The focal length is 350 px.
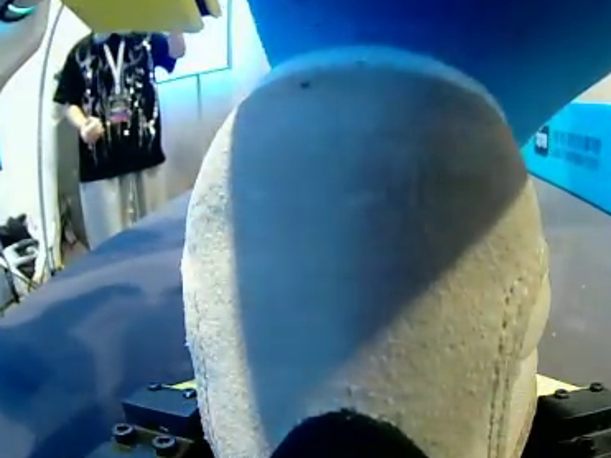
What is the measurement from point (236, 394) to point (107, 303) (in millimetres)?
237

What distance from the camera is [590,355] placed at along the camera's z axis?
0.124 m

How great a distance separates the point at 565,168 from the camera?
1.349 ft

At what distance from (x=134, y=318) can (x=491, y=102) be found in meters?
0.244

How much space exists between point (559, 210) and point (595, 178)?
8.3 cm

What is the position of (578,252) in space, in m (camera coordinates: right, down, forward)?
(0.231, 0.019, 0.229)

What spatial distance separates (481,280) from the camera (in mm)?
52

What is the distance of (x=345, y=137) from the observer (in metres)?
0.055

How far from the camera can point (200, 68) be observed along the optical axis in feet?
5.893

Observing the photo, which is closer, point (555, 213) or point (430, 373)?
point (430, 373)

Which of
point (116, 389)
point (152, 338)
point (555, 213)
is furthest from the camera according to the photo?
point (555, 213)

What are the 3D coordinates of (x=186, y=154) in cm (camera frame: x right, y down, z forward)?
(-75.4, -46.2, 205.1)

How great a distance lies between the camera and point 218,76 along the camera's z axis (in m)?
1.866

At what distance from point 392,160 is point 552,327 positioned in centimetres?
17.3

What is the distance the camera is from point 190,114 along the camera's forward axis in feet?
6.393

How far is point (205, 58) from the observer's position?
1772 millimetres

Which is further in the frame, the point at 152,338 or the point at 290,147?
the point at 152,338

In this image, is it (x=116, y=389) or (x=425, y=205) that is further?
(x=116, y=389)

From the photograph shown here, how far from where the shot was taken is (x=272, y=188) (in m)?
0.059

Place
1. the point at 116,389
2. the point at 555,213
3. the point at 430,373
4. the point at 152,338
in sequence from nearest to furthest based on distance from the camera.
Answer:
the point at 430,373 < the point at 116,389 < the point at 152,338 < the point at 555,213

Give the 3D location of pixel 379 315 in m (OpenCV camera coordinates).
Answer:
(0.011, 0.013, 0.052)

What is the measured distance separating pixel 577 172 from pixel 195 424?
529 mm

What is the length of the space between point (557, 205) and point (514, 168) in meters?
0.409
